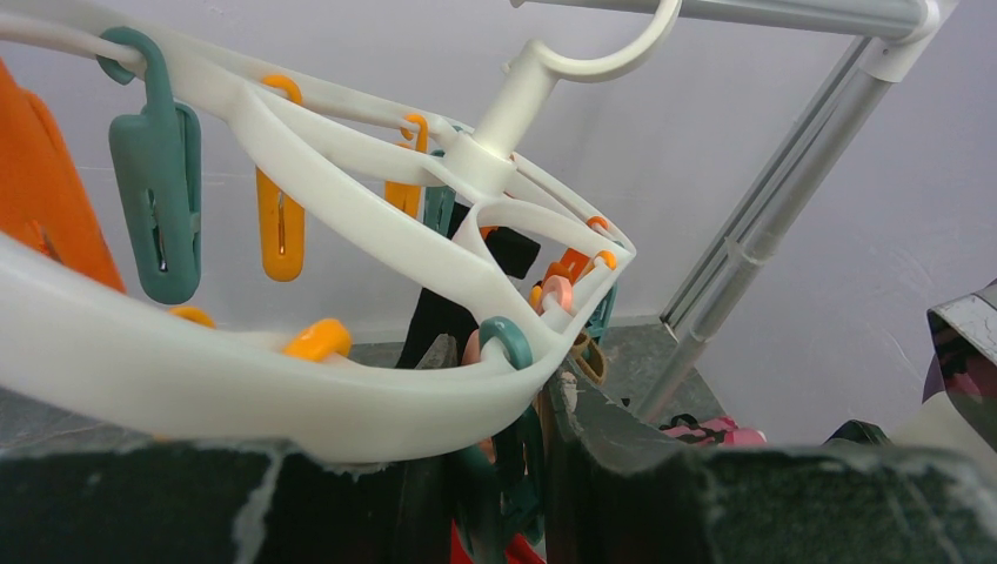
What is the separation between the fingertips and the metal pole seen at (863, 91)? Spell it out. thirty centimetres
